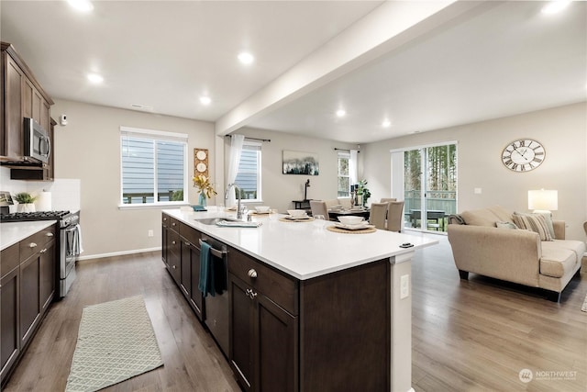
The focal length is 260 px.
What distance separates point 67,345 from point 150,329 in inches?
22.3

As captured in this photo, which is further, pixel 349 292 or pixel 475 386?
pixel 475 386

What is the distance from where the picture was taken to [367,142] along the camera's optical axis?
323 inches

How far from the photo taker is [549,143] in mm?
4805

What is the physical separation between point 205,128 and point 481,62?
4.76 metres

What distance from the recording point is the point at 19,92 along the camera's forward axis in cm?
248

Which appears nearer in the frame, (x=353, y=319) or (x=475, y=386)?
(x=353, y=319)

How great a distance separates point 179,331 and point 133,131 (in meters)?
3.99

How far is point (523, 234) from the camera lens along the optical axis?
111 inches

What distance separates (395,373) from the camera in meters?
1.39

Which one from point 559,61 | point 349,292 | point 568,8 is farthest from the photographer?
point 559,61

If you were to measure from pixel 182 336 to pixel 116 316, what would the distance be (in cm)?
83

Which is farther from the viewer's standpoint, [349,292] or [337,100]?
[337,100]

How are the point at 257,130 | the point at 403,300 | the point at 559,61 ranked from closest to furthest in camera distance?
1. the point at 403,300
2. the point at 559,61
3. the point at 257,130

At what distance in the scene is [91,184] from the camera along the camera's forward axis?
445cm

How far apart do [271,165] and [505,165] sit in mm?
4994

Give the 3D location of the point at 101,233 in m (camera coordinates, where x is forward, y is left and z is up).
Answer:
(4.55, 3.31, -0.65)

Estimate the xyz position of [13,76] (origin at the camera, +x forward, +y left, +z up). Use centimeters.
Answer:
(231, 245, 104)

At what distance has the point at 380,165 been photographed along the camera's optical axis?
7.89 metres

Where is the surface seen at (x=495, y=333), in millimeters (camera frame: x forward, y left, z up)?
(2135, -1636, -1113)

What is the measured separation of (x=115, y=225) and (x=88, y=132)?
162 cm

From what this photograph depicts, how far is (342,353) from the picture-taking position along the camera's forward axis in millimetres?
1179

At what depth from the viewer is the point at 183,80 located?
3.55m
